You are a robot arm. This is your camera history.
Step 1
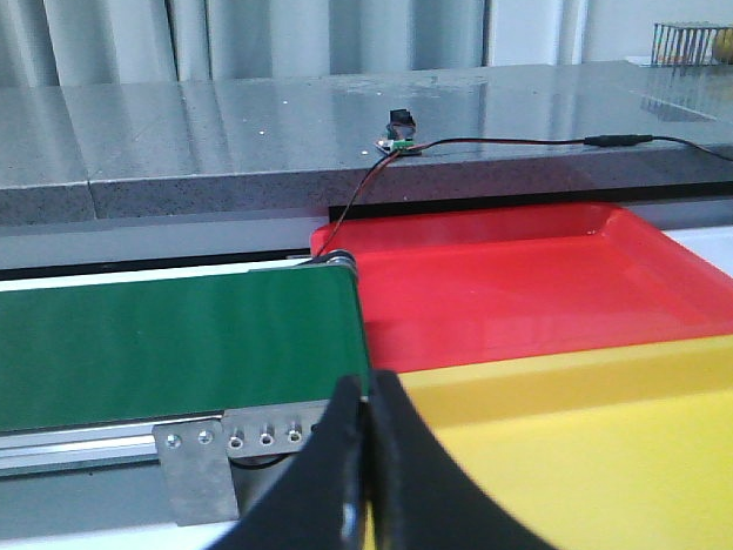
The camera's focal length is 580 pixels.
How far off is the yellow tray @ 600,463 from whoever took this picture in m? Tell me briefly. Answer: Maybe 0.340m.
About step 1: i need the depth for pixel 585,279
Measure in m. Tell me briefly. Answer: Close to 0.539m.
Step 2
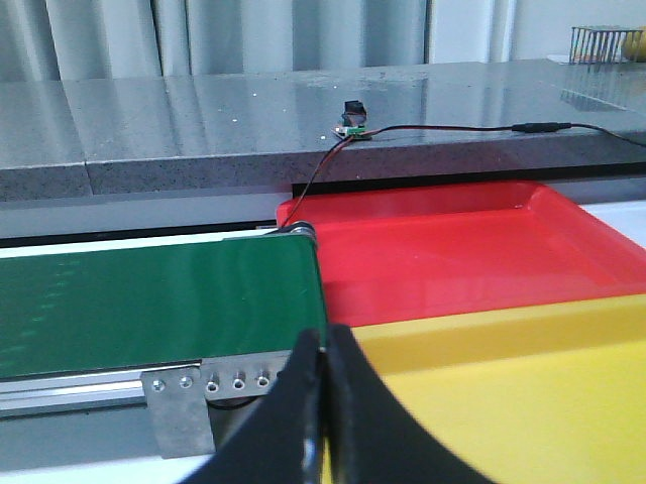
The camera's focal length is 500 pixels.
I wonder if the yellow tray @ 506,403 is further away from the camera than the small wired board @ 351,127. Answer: No
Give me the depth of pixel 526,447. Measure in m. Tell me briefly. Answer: The camera is 0.306m from pixel 526,447.
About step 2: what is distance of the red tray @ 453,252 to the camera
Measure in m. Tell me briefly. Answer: Estimated at 0.526m.
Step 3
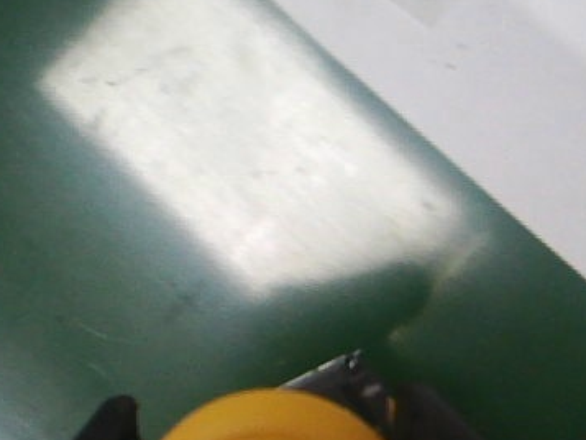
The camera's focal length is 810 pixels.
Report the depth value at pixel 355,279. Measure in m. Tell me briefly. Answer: Its depth is about 0.228m.
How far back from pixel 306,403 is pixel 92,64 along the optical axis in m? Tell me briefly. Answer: Approximately 0.138m.
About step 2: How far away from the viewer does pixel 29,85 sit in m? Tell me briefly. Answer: It's roughly 1.002m from the lens.
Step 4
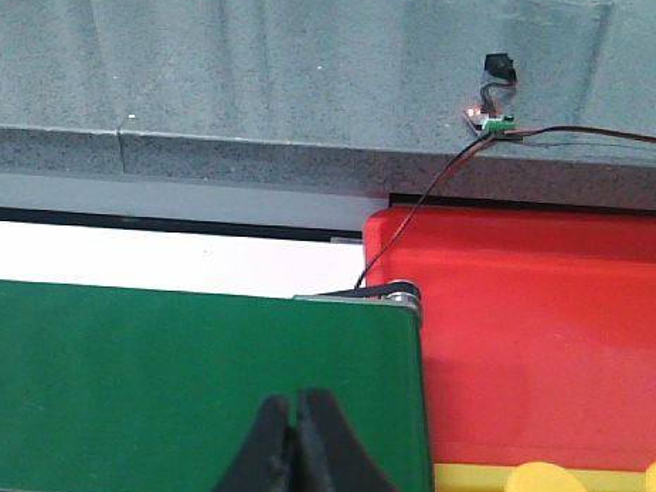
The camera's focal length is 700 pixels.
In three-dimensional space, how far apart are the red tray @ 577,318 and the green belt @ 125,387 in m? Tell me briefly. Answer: I'd say 0.340m.
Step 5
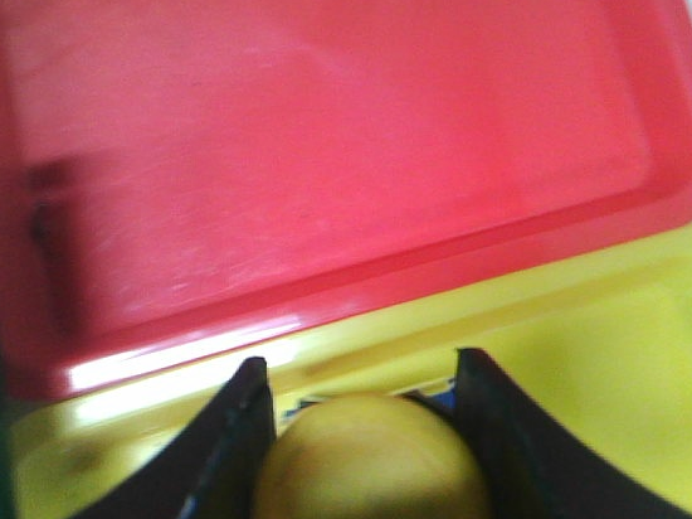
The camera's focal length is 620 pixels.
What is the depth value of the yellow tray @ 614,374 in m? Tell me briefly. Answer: Depth: 0.277m.
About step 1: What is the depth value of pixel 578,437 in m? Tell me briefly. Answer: 0.358m or so.
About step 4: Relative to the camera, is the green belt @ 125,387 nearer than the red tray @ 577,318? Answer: Yes
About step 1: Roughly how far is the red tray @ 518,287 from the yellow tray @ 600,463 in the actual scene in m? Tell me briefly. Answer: 0.211m or so.
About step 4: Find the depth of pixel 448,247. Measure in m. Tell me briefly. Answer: Looks like 0.590m.
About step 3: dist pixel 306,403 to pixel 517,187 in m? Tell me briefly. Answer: Approximately 0.216m.
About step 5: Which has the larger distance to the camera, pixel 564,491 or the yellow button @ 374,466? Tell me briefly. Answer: The yellow button @ 374,466, I'd say.
